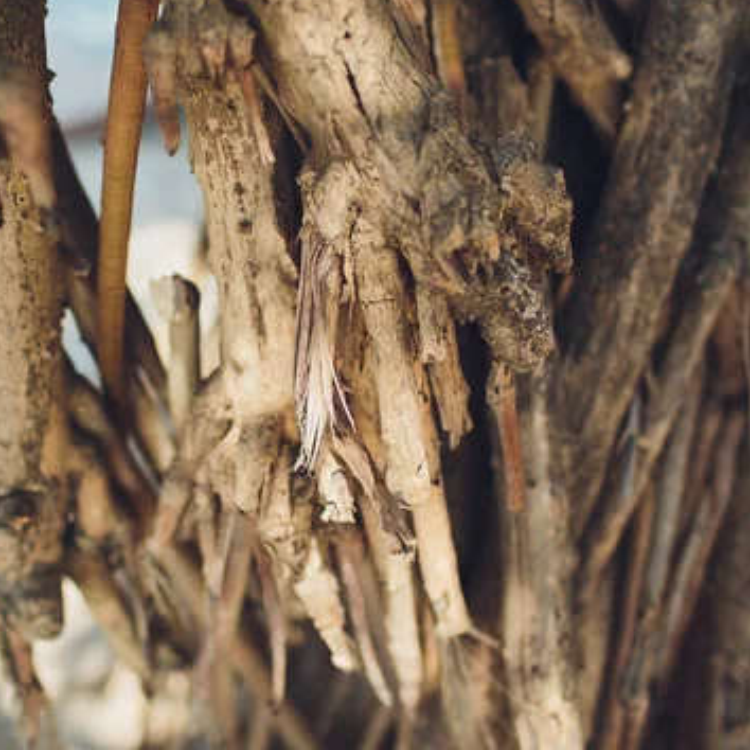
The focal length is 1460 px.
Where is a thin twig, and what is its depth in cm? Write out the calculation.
Location: (181, 342)
Endpoints: (176, 276), (183, 424)
Apparent size = √((183 - 176)² + (424 - 276)²) = 148 px
True size ≈ 8.9 cm
Distance from the camera = focal length × true size / apparent size = 1460 × 8.9 / 148 = 87.8 cm
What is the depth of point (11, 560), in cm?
86.6
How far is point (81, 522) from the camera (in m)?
0.916
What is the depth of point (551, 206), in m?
0.684
